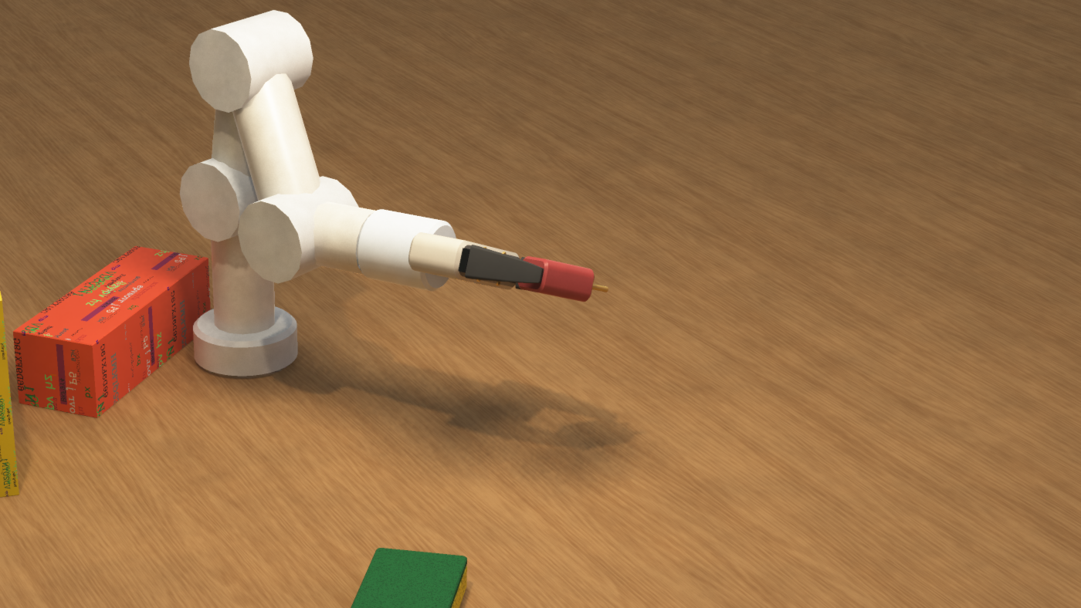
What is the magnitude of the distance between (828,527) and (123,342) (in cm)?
60.5

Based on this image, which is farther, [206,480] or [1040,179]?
[1040,179]

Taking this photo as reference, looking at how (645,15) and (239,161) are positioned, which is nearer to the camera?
(239,161)

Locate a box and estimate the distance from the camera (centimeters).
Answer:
(110,331), 169.6 centimeters

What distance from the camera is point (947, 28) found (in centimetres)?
284.0

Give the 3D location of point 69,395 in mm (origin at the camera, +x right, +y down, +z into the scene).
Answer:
(-390, 76, 1697)

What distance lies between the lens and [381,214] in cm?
162.5

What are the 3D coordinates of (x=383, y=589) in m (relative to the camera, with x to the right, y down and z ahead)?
(-0.108, 0.197, 1.416)

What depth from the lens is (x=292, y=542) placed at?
4.987ft

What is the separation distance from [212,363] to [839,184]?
801mm

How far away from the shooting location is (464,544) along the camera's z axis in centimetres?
152.4

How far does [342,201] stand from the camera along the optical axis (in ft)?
5.473

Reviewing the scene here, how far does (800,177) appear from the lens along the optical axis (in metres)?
2.275

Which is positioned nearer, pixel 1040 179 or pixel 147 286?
pixel 147 286

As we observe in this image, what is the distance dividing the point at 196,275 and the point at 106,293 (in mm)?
94

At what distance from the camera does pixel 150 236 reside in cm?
206.7

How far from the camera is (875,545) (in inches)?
60.55

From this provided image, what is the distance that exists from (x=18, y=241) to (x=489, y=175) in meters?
0.516
